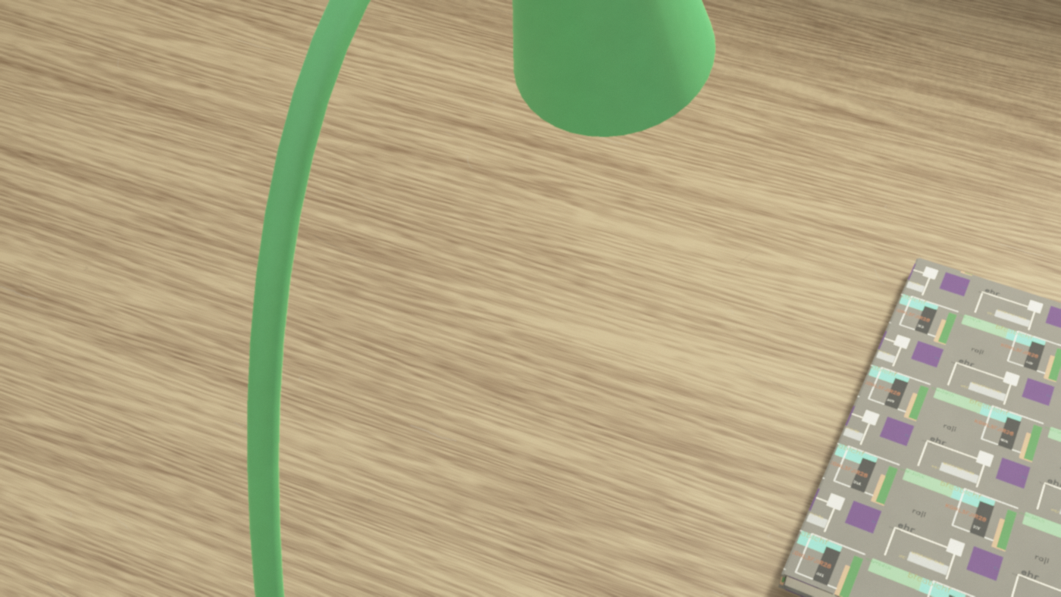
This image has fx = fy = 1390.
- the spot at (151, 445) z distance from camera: 73.3 centimeters.
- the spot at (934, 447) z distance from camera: 72.1 centimeters.
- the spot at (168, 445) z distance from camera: 73.4 centimeters.
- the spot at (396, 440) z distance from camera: 73.7 centimeters.
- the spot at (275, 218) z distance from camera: 37.3 centimeters.
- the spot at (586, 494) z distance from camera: 71.4 centimeters.
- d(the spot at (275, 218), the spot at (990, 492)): 46.2 centimeters.
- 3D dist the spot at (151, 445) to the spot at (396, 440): 12.9 centimeters.
